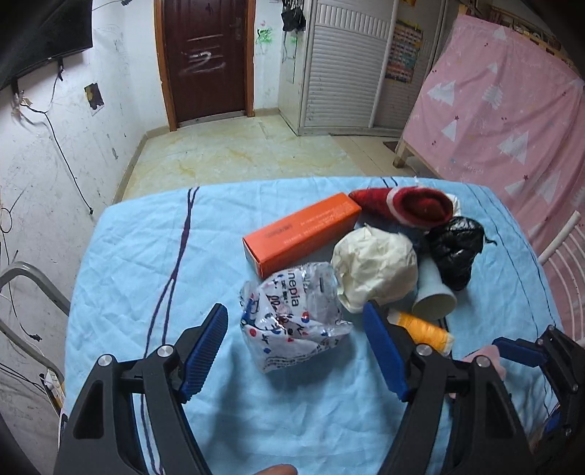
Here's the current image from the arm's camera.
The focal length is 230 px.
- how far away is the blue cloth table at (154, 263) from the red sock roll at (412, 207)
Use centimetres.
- About 19.2 cm apart.
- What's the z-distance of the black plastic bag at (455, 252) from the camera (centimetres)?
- I'd say 13.3 cm.
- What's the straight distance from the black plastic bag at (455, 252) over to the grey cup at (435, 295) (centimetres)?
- It's about 3.9 cm.
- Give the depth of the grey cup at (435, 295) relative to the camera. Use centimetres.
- It's about 12.3 cm away.
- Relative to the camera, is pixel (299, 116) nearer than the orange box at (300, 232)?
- No
